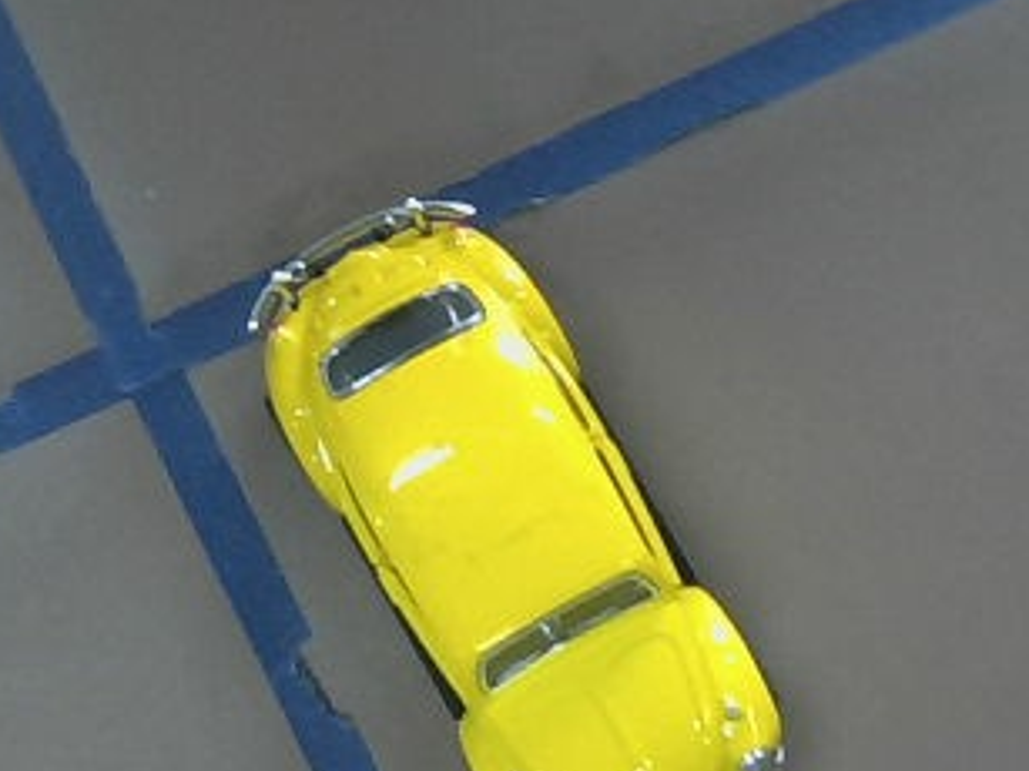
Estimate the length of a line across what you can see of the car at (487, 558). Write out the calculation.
Physical span ≈ 4.3 cm
Edge pixels: (396, 612), (634, 474)
Span in pixels = √((634 - 396)² + (612 - 474)²) = 275 px
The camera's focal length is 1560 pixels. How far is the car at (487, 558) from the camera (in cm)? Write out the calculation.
Distance from the camera = focal length · physical span / span in pixels = 1560 · 4.3 / 275 = 24.4 cm
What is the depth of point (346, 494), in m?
0.24
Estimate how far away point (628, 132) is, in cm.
26.8
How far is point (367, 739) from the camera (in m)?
0.27
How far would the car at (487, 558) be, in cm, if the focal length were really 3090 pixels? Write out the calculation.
Distance from the camera = focal length · physical span / span in pixels = 3090 · 4.3 / 275 = 48.3 cm
